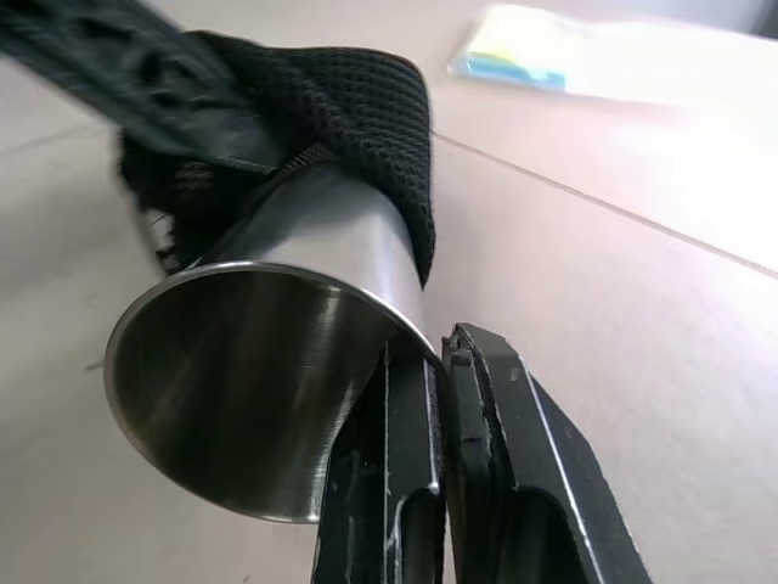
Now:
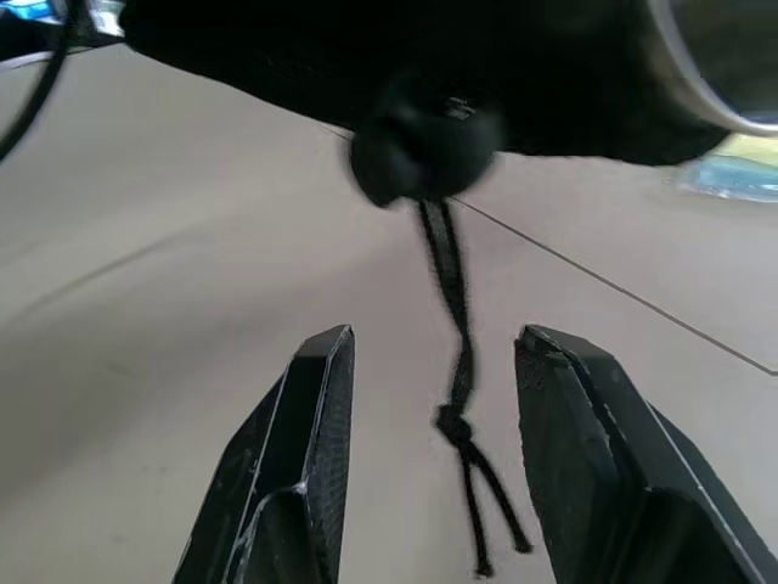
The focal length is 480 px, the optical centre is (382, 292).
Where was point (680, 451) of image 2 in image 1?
on the gripper
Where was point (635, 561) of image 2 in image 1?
on the gripper
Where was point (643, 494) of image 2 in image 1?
on the gripper
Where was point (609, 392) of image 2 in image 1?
on the gripper
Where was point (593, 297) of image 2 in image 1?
hidden
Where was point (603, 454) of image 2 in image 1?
on the gripper
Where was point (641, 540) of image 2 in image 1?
on the gripper
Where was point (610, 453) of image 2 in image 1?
on the gripper
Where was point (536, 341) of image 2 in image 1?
on the gripper
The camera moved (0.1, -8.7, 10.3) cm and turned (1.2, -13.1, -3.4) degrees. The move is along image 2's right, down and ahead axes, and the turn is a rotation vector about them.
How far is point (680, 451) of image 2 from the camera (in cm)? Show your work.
Same point in image 1: it moves with the camera, so can't triangulate
Estimated depth ≈ 6.1 cm
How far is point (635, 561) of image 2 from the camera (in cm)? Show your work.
Same point in image 1: it moves with the camera, so can't triangulate
Estimated depth ≈ 6.0 cm
